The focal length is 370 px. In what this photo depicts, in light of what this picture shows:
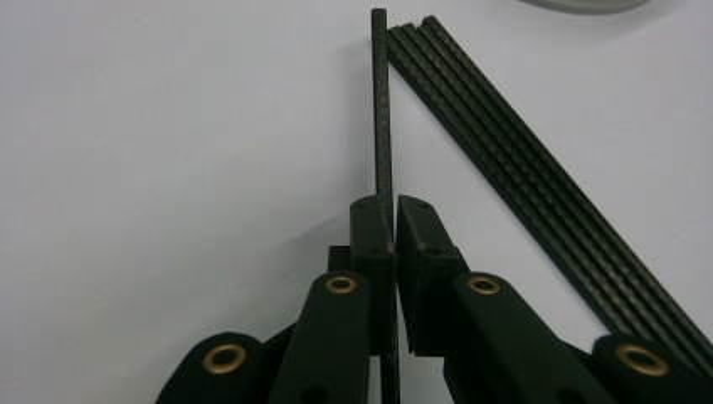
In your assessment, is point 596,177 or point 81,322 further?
point 596,177

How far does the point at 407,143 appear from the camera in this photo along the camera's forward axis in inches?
5.67

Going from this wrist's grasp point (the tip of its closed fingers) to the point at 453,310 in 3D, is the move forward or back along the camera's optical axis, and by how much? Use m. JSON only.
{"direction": "back", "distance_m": 0.041}

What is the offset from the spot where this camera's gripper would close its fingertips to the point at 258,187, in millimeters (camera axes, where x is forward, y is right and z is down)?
(16, -44, -13)

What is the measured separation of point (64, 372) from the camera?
0.101 m

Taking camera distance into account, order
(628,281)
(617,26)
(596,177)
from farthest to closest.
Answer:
(617,26) > (596,177) > (628,281)

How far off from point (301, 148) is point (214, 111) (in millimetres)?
37

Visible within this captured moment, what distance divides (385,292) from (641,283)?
108mm

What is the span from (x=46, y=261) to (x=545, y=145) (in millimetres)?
185

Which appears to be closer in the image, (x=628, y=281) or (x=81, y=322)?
(x=81, y=322)

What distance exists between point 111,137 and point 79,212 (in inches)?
1.17

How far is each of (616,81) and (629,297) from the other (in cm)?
10.6

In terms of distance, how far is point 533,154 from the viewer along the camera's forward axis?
0.476 ft

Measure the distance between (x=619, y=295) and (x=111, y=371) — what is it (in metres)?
0.164

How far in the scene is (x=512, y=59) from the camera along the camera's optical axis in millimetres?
171

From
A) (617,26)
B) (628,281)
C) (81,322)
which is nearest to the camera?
(81,322)

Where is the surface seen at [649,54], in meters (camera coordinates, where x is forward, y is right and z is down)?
(0.184, 0.149, -0.075)

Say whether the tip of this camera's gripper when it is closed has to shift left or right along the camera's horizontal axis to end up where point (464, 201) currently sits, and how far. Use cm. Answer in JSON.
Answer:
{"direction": "right", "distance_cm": 3.1}

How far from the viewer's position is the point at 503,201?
5.47 inches

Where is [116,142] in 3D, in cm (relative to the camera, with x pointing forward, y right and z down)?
(13.0, -8.6, -2.2)

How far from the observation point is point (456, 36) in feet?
0.567

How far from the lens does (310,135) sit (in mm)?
140

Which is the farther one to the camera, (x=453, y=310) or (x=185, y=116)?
(x=185, y=116)

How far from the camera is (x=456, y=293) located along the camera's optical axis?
0.070 m

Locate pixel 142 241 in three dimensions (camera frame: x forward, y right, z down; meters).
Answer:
(0.117, -0.069, 0.013)

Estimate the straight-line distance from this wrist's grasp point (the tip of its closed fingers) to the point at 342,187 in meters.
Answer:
0.028

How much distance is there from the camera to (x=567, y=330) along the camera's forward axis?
122 mm
